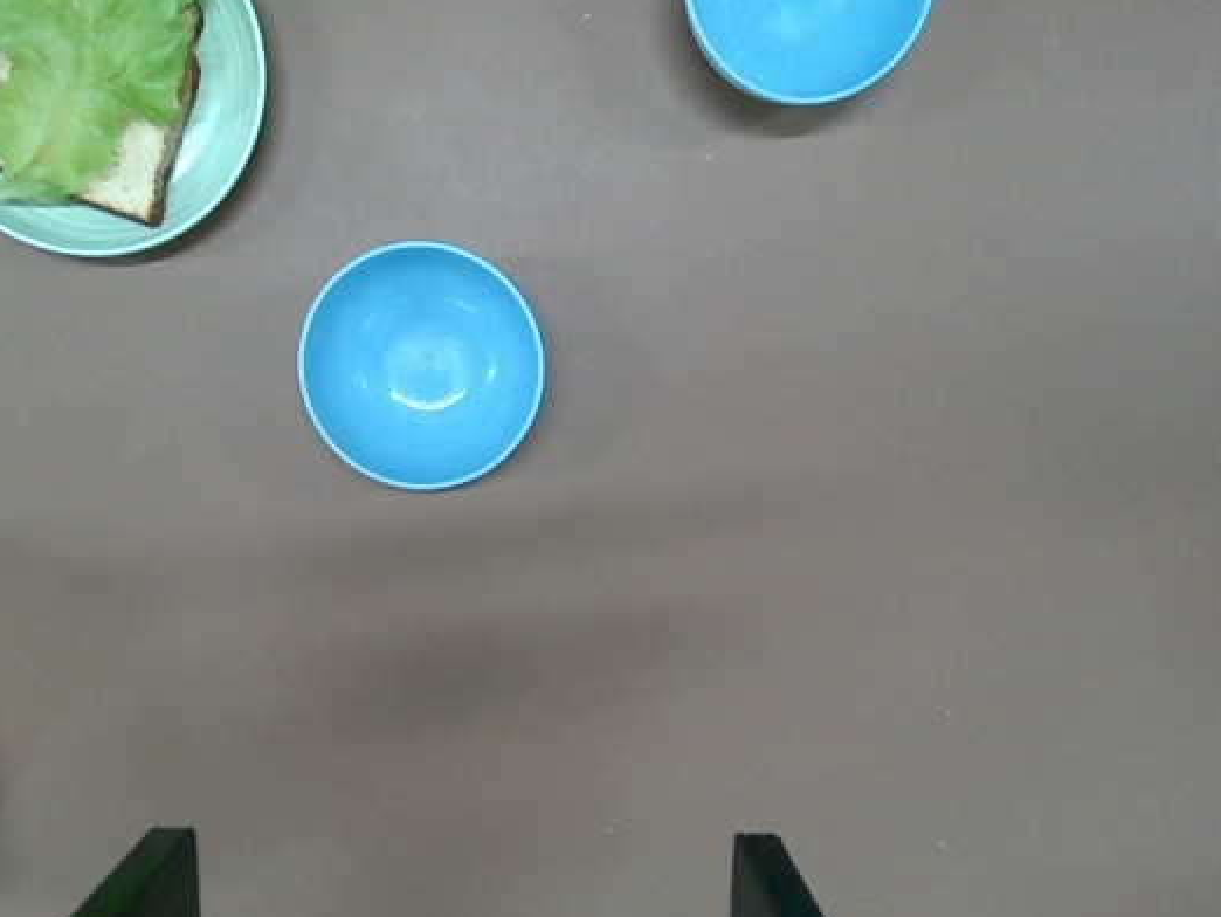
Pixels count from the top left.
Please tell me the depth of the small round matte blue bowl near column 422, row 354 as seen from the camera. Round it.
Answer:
54 cm
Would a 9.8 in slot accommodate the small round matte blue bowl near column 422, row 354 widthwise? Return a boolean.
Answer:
True
